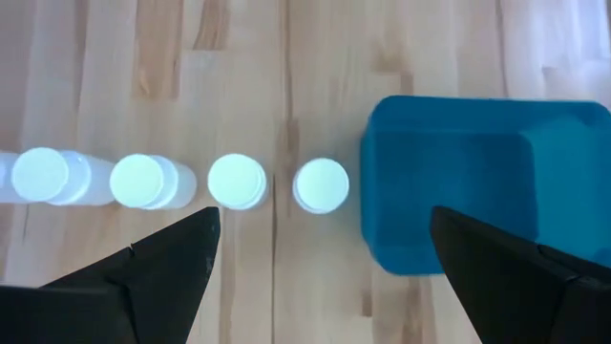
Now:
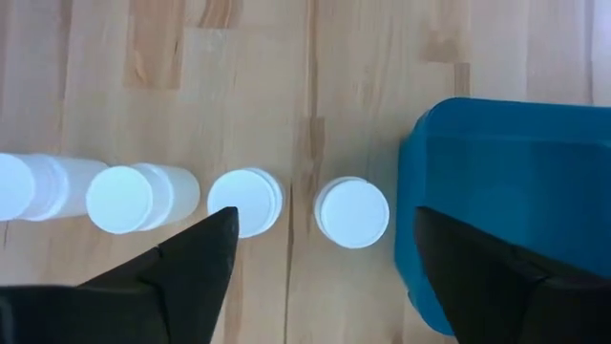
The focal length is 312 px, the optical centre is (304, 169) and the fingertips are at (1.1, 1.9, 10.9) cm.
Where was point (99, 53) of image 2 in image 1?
[110, 72]
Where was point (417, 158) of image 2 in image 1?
[370, 147]
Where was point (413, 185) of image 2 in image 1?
[369, 170]
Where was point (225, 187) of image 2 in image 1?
[222, 168]
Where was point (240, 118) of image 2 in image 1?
[229, 120]
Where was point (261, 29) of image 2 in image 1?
[244, 50]
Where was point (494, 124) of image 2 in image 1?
[430, 118]
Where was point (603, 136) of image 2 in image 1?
[516, 123]
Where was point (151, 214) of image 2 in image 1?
[160, 193]
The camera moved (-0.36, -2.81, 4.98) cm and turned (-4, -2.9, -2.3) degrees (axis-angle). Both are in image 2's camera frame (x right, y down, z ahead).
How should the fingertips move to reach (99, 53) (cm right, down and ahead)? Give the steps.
In image 1: (110, 72)
Lens distortion: small
With the camera's turn undone = (110, 72) rotated by (4, 2.9, 2.3) degrees = (131, 43)
Shift in x = 131 - 99 = 32 px
Pixels from centre = 131 - 304 = -173 px
Depth = (focal length * move right - pixels from centre * move ahead) / shift = (312 * (-0.36) - (-173) * 4.98) / 32 = (-112.32 - (-861.54)) / 32 = 749.22 / 32 = 23.4 cm
Right of the camera ≈ -15.5 cm
Down from the camera ≈ -8.8 cm
Offset = (right, down, depth) - fingertips = (-15.5, -8.8, 23.4) - (1.1, 1.9, 10.9) = (-16.6, -10.7, 12.5) cm
Is that point where the fingertips would close? no
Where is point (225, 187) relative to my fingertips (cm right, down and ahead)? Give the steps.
In image 1: (222, 168)
Lens distortion: small
With the camera's turn undone = (222, 168) rotated by (4, 2.9, 2.3) degrees = (239, 143)
Shift in y = 143 - 187 = -44 px
Pixels from centre = 143 - 169 = -26 px
Depth = (focal length * move down - pixels from centre * move ahead) / shift = (312 * (-2.81) - (-26) * 4.98) / (-44) = (-876.72 - (-129.48)) / (-44) = -747.24 / (-44) = 17.0 cm
Right of the camera = (x - centre x) * depth / focal length = (225 - 304) * 17.0 / 312 = -4.3 cm
Down from the camera = (y - centre y) * depth / focal length = (187 - 169) * 17.0 / 312 = 1.0 cm
Offset = (right, down, depth) - fingertips = (-4.3, 1.0, 17.0) - (1.1, 1.9, 10.9) = (-5.4, -0.9, 6.1) cm
Is that point where the fingertips would close? no
